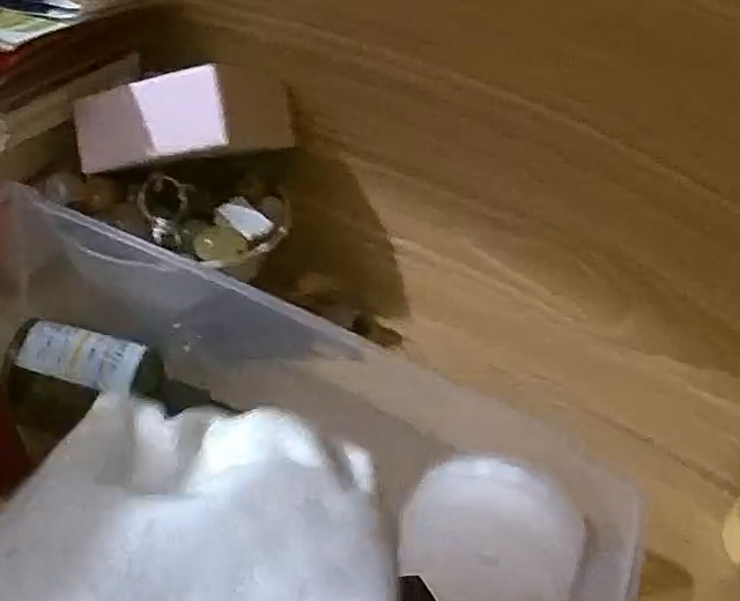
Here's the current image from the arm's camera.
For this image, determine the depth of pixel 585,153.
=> The range from the camera to pixel 585,153 is 30 cm.
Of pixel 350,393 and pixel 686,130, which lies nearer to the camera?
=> In the comparison between pixel 350,393 and pixel 686,130, the closer to the camera is pixel 350,393.
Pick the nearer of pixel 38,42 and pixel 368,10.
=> Depth-wise, of pixel 38,42 and pixel 368,10, the nearer is pixel 38,42.
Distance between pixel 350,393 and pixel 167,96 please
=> Pixel 350,393 and pixel 167,96 sit about 14 cm from each other.
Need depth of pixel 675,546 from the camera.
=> The image puts pixel 675,546 at a depth of 30 cm.
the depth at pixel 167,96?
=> Seen from the camera, pixel 167,96 lies at a depth of 27 cm.
